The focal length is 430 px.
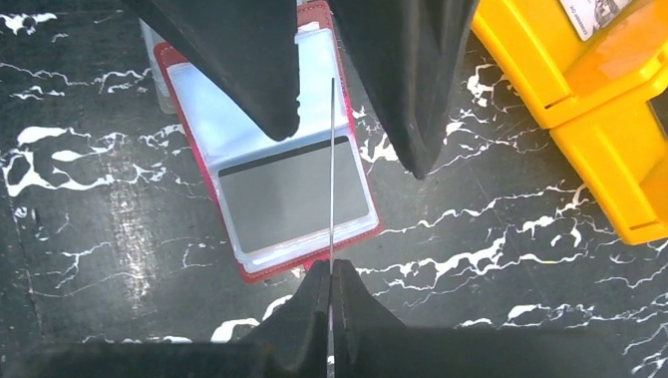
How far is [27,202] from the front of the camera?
0.846 ft

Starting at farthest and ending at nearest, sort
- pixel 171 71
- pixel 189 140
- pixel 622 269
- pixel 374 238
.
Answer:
pixel 622 269 > pixel 374 238 > pixel 189 140 > pixel 171 71

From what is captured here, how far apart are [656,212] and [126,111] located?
0.385 meters

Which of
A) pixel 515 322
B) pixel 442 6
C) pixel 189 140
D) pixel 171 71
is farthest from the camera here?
pixel 515 322

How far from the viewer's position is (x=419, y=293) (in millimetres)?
322

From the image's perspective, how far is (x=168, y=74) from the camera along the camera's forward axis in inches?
9.40

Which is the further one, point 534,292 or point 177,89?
point 534,292

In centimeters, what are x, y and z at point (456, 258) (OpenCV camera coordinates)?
(9.4, 5.4, 32.7)

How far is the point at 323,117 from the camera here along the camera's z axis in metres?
0.277

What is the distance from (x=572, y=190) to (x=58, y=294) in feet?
1.250

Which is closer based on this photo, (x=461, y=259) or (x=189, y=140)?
(x=189, y=140)

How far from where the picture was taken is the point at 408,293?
0.320m

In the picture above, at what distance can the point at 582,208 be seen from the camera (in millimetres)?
353

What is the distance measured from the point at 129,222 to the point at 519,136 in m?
0.287

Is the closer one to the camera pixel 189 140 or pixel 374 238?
pixel 189 140

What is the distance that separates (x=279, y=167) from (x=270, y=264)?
6.3 cm

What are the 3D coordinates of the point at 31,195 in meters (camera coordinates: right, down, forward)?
(-0.181, 0.004, 0.258)

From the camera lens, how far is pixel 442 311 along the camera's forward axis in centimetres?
32.7

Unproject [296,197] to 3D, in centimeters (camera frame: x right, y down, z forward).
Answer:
(-2.3, 0.6, 27.3)

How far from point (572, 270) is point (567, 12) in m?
0.205

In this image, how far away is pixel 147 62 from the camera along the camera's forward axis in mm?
270

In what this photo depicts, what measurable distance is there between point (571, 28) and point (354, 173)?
0.212 m

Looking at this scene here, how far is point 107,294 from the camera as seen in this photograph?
0.270m
